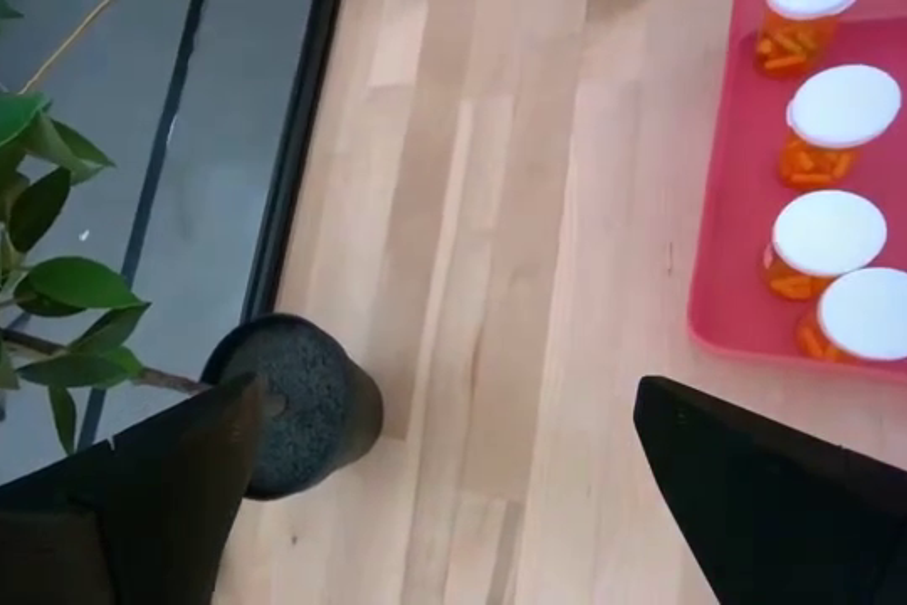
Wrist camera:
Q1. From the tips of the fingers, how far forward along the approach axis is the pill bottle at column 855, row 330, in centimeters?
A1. 14.4

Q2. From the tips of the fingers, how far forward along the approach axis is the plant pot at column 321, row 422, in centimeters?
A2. 20.6

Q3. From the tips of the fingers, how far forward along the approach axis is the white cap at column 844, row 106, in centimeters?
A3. 20.9

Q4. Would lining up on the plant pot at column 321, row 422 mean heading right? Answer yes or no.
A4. No.

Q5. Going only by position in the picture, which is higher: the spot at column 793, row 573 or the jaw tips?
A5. The jaw tips.

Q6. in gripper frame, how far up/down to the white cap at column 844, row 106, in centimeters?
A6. up: 5.8

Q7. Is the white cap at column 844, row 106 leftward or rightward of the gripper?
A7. right

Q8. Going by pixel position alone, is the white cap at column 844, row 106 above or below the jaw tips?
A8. Above.

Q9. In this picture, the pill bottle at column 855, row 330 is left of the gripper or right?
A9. right

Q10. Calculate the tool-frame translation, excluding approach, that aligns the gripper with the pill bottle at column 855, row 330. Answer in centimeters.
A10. right: 21.8, then down: 4.3

